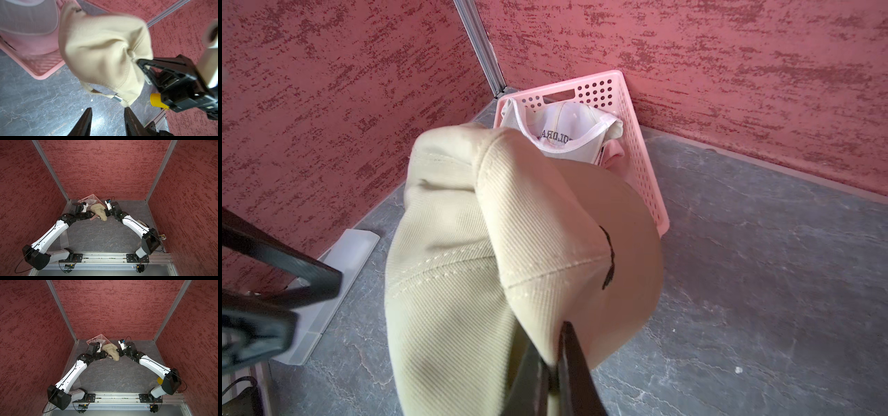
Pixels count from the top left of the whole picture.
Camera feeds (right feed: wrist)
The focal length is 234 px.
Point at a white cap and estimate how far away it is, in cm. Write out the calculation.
Position in the image: (568, 133)
Opposite edges: (503, 120), (619, 137)
Size in pixels = √((619 − 503)² + (137 − 120)²) = 117 px
Actual size ≈ 20.7 cm
Distance from the camera = focal length × actual size / size in pixels = 234 × 20.7 / 117 = 41.4 cm
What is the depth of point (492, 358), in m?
0.089
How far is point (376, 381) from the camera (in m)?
0.330
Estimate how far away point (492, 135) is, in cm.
9.7
